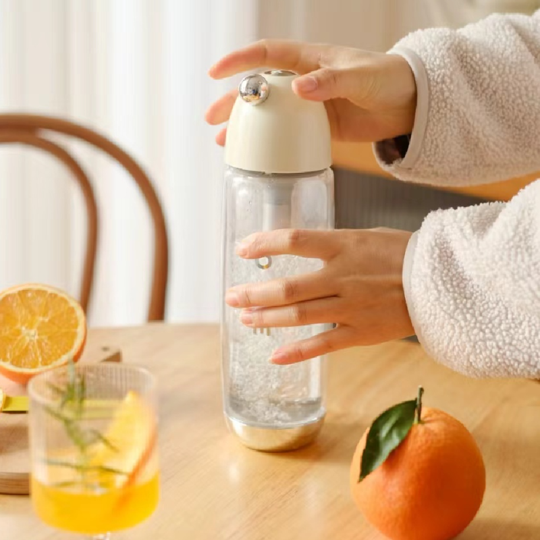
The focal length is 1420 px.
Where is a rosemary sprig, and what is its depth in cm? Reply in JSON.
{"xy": [77, 426], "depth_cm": 88.0}
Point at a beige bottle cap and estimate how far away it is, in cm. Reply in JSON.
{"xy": [276, 128], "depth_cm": 105.6}
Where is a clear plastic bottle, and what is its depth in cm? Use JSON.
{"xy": [249, 212], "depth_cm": 112.3}
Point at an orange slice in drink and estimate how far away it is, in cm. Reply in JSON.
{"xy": [126, 442], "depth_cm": 89.0}
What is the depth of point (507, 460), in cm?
111.5
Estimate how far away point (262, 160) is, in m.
1.063
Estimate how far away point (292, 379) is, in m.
1.138
